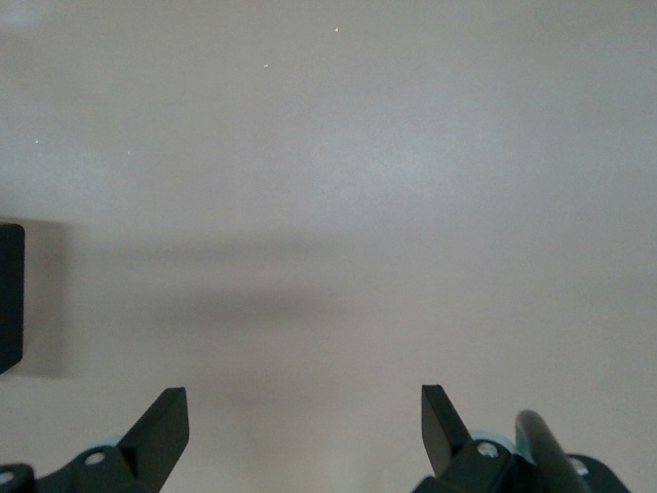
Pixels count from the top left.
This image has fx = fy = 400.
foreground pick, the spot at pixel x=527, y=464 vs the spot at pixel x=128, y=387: The spot at pixel x=527, y=464.
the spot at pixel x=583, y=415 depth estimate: 25.0 inches.
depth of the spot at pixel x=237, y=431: 25.2 inches.
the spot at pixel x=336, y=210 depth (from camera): 23.6 inches.
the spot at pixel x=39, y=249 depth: 23.9 inches.
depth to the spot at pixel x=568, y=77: 22.6 inches.
